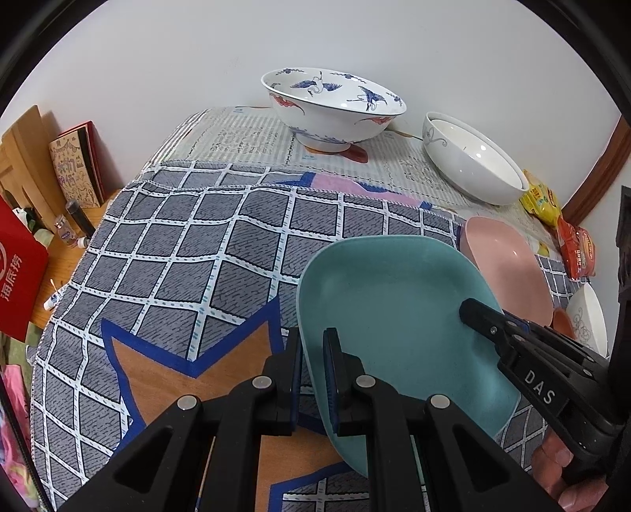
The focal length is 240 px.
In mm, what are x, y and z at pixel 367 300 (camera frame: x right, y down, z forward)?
(35, 17, 150)

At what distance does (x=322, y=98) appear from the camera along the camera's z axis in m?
0.297

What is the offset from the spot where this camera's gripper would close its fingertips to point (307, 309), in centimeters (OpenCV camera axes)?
(-0.2, -1.5, 0.4)

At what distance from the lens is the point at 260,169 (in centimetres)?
23.3

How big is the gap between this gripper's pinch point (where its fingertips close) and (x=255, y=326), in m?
0.039

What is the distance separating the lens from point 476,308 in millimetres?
133

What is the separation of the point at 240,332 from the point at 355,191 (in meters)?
0.164

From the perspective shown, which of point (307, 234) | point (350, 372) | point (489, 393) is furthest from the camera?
point (307, 234)

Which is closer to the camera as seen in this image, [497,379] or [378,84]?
[497,379]

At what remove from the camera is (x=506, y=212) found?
11.82 inches

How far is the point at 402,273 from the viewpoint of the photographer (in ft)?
0.522

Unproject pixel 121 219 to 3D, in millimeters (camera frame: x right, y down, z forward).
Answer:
(-186, -53, 180)

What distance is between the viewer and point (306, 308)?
133 millimetres

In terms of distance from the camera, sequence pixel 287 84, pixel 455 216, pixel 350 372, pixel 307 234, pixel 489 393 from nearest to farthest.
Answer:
pixel 350 372 → pixel 489 393 → pixel 307 234 → pixel 455 216 → pixel 287 84

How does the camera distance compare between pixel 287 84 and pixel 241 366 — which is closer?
pixel 241 366

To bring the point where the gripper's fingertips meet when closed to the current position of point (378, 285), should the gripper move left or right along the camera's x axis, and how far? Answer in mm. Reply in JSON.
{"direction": "right", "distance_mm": 44}

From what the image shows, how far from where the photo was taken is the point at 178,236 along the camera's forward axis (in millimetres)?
173

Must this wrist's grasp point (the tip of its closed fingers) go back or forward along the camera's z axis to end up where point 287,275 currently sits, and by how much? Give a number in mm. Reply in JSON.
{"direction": "forward", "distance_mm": 44}

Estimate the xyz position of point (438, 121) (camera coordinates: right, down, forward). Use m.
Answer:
(0.210, -0.253, 0.302)

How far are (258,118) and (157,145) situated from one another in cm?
24.4

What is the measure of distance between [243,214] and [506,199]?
1.100 feet

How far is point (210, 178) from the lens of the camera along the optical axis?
0.712ft

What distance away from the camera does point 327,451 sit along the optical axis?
12.0 centimetres

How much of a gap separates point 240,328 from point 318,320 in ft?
0.158

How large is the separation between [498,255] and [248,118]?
38.8 centimetres

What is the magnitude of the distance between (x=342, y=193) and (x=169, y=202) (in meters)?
0.164

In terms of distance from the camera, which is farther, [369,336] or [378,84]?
[378,84]
